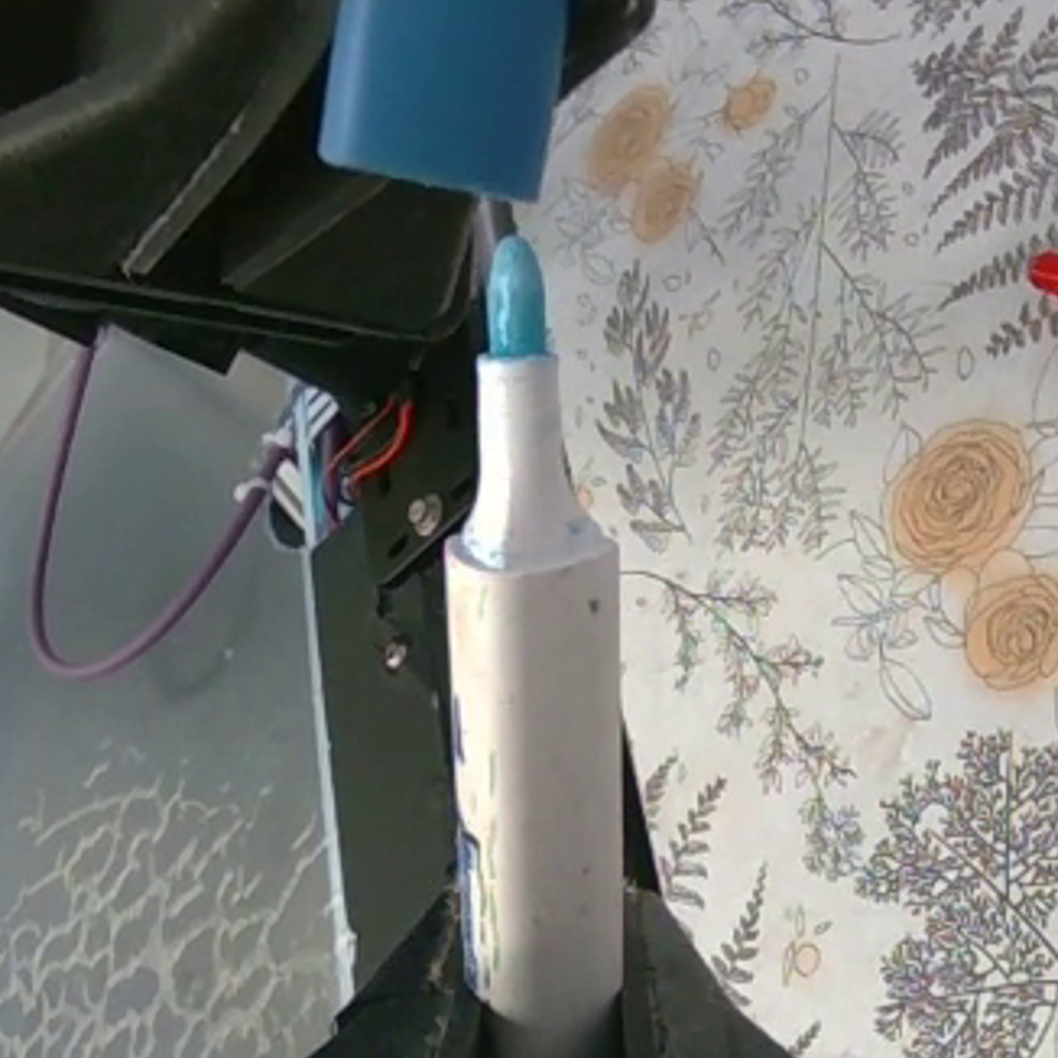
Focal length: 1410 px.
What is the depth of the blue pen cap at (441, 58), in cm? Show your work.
True size ≈ 1.3 cm
Opposite edges: (335, 43), (560, 75)
Size in the image = √((560 − 335)² + (75 − 43)²) = 227 px
Depth = focal length × true size / size in the image = 1410 × 1.3 / 227 = 8.1 cm
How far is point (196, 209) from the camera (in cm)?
12.1
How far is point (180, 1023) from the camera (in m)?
0.530
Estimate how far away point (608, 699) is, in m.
0.101
